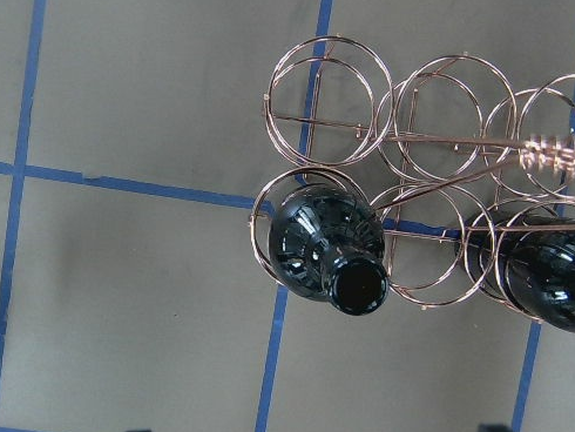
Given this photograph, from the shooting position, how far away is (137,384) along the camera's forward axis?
1.603 ft

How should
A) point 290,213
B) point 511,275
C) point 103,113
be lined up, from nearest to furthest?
point 290,213 < point 511,275 < point 103,113

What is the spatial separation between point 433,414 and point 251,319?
0.635 feet

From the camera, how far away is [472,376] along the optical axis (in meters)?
0.509

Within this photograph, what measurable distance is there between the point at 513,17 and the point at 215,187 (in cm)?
30.4

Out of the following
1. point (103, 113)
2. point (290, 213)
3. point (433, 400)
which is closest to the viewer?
point (290, 213)

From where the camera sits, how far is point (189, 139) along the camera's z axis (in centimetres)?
48.1

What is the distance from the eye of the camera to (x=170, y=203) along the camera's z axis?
19.01 inches

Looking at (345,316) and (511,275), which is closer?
(511,275)

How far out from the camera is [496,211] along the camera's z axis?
19.45 inches

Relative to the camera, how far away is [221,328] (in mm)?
491

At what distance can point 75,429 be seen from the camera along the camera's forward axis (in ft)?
1.596

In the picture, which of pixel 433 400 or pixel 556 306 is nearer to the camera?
pixel 556 306

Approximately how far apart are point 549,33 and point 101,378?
0.508m

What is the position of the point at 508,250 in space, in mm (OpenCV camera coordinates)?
(155, 24, 388)

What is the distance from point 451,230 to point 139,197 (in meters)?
0.281

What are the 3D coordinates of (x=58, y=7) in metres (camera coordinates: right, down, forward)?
(-0.196, -0.178, 0.469)

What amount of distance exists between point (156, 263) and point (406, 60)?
0.937 feet

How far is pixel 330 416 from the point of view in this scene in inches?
19.75

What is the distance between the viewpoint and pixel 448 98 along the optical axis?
19.50 inches

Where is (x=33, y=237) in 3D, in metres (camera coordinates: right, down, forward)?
(-0.225, 0.019, 0.477)

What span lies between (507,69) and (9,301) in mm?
490
